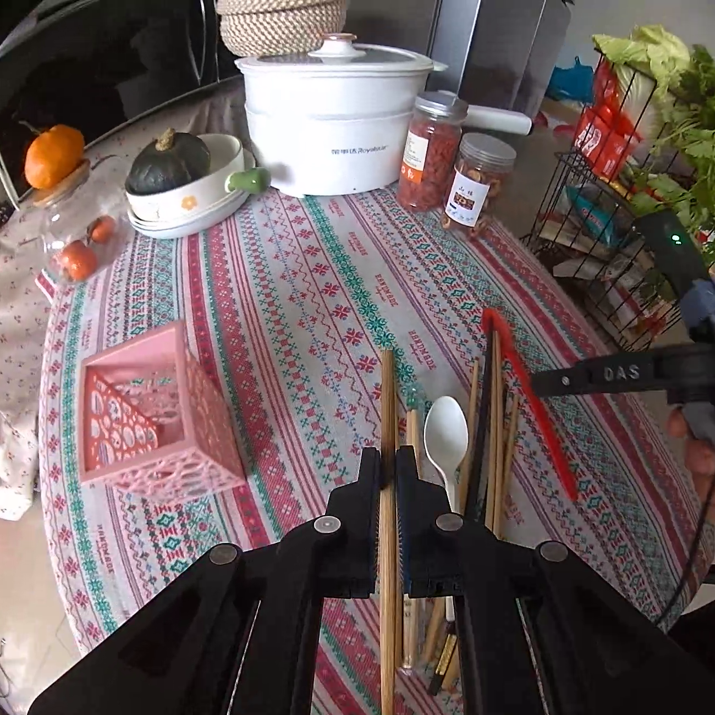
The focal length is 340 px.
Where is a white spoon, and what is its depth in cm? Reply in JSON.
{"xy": [446, 430], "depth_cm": 25.0}
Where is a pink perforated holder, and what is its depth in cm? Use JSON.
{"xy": [155, 430], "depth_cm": 21.4}
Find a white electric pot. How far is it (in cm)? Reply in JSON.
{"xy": [326, 113], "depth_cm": 26.7}
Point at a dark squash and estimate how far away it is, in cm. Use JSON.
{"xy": [177, 160], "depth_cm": 25.9}
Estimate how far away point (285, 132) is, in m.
0.288
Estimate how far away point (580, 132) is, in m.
0.340
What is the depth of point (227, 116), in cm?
45.9
